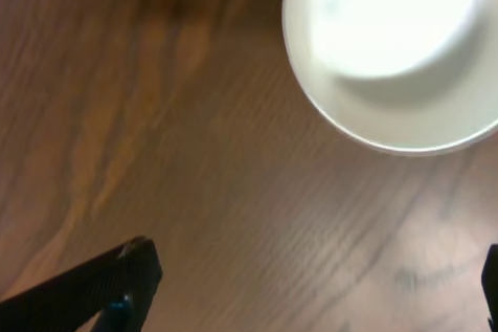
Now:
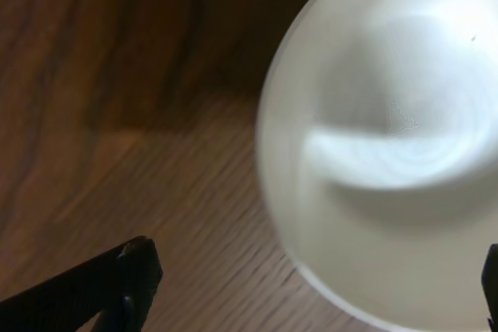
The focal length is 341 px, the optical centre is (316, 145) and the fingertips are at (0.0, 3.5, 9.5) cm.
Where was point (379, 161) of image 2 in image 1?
[375, 56]
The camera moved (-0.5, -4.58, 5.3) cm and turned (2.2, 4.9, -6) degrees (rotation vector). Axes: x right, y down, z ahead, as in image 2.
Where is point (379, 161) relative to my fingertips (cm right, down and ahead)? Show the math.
Match in image 1: (375, 56)
Lens distortion: small
With the camera's turn undone = (375, 56) rotated by (-2.2, -4.9, 6) degrees = (353, 76)
Parallax in y = 76 - 161 = -85 px
Pixels from centre = 76 - 145 = -69 px
Depth = (focal length × move down - pixels from centre × move ahead) / parallax = (341 × (-4.58) - (-69) × 5.3) / (-85) = (-1561.78 - (-365.7)) / (-85) = -1196.08 / (-85) = 14.1 cm
Right of the camera = (x - centre x) × depth / focal length = (379 - 316) × 14.1 / 341 = 2.6 cm
Down from the camera = (y - centre y) × depth / focal length = (161 - 145) × 14.1 / 341 = 0.7 cm
Offset = (right, down, depth) - fingertips = (2.6, 0.7, 14.1) - (0.0, 3.5, 9.5) = (2.6, -2.8, 4.6) cm
Between the fingers? no
